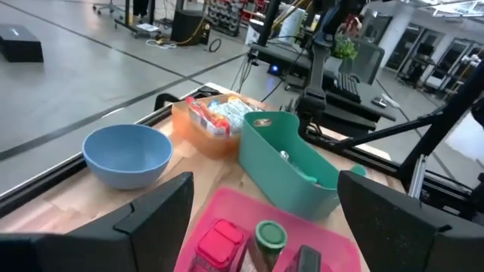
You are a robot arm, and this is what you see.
(1) The dark green container at pixel [306, 199], left of the hand or right of it?
Solution: right
(2) How far is the green-lidded jar at pixel [271, 234] from my fingertips?
Solution: 9.3 inches
(3) Up or down, in the image from the gripper's camera, to point the fingers at the dark green container at pixel [306, 199]?
Solution: down
(4) how far is the dark green container at pixel [306, 199] in front of gripper along the direction its pointing
Solution: 11.3 inches
